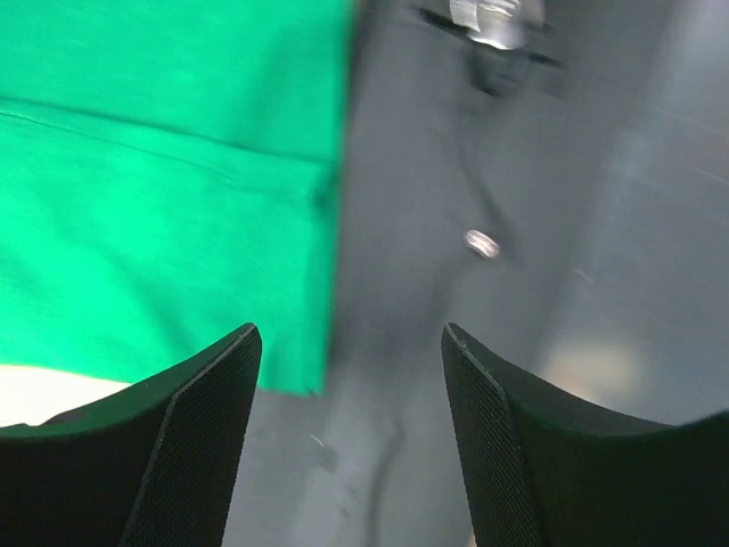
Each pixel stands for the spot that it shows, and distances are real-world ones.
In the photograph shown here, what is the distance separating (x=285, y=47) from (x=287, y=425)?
163 mm

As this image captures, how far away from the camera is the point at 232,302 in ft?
0.625

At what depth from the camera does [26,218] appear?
0.602 ft

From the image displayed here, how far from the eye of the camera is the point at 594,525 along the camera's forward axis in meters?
0.056

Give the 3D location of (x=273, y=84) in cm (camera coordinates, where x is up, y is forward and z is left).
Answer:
(8.1, 18.6, 3.9)

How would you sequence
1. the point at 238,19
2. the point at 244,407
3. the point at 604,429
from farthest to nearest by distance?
the point at 238,19
the point at 244,407
the point at 604,429

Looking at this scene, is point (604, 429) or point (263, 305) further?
point (263, 305)

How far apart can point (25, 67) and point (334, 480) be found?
8.59 inches

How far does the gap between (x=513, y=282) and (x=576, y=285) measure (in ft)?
0.097

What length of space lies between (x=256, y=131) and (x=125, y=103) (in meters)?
0.055

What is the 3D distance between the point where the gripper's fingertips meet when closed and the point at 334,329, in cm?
5.0

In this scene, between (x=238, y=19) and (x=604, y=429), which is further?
(x=238, y=19)

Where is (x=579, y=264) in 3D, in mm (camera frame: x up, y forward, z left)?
(6, 200, -95)

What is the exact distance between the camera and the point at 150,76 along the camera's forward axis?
18.3 cm

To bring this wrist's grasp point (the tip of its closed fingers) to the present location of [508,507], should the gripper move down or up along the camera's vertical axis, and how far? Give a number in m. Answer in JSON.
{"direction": "down", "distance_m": 0.023}

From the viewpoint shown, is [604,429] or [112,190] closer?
[604,429]

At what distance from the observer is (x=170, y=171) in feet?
0.608

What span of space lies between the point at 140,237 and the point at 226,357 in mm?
100

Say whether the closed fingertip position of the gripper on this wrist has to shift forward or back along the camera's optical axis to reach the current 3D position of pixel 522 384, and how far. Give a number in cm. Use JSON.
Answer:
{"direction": "back", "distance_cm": 5.7}

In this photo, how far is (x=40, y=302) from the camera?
0.611 feet

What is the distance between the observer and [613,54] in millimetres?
193

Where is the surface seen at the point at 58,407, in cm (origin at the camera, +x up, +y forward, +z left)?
(-5.7, 19.4, 13.6)

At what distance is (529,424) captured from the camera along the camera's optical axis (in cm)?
7.1

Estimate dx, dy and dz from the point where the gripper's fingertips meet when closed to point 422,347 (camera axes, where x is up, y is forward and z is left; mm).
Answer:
(-12, 51, -31)

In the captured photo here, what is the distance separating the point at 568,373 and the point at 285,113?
0.561ft

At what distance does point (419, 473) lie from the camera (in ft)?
0.671

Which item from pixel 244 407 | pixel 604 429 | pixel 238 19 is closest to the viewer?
pixel 604 429
